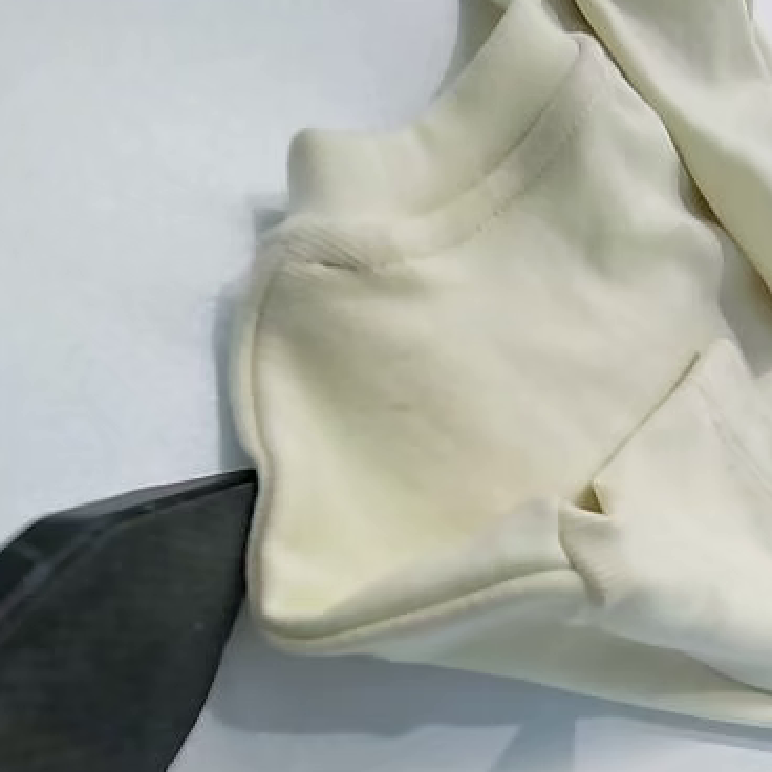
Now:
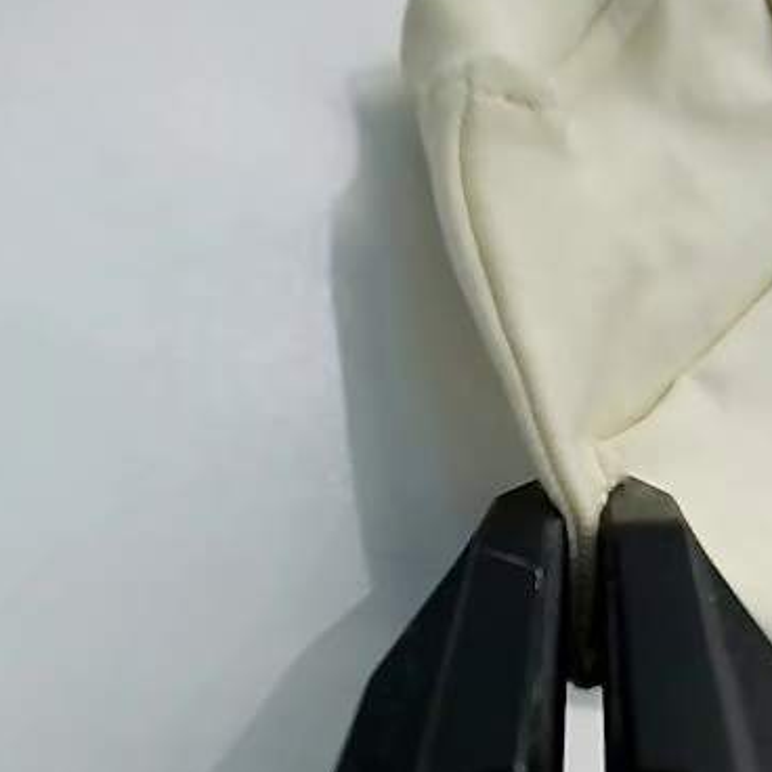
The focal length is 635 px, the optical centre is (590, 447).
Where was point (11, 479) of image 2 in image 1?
out of view
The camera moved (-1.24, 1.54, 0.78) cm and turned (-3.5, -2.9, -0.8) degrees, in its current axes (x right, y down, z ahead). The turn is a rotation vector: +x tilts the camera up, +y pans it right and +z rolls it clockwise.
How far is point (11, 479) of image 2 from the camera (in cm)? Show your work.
Match in image 1: out of view, so can't triangulate
Depth ≈ 7.1 cm
